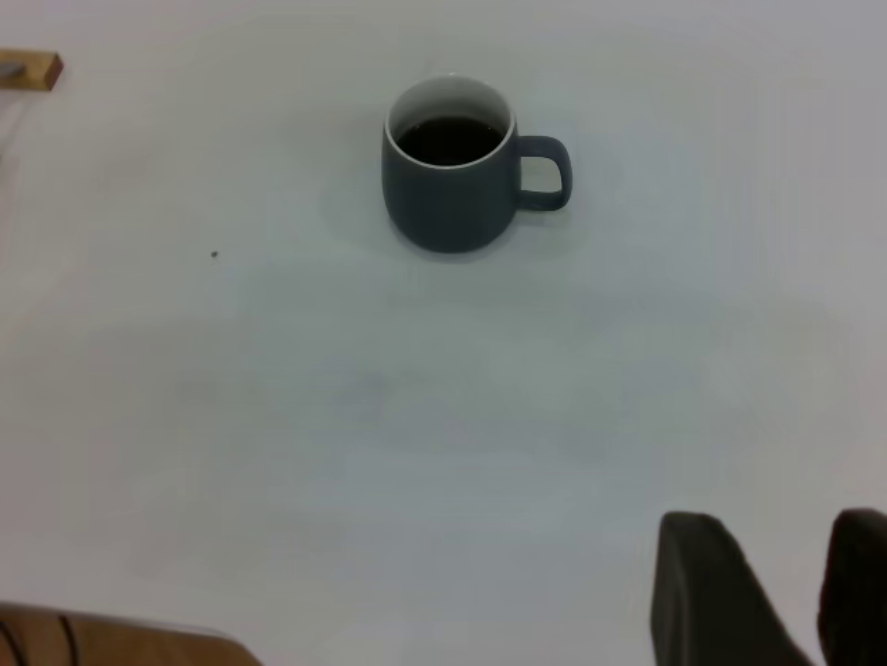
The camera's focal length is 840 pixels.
the cup at 453,149 width ... 0.10 meters
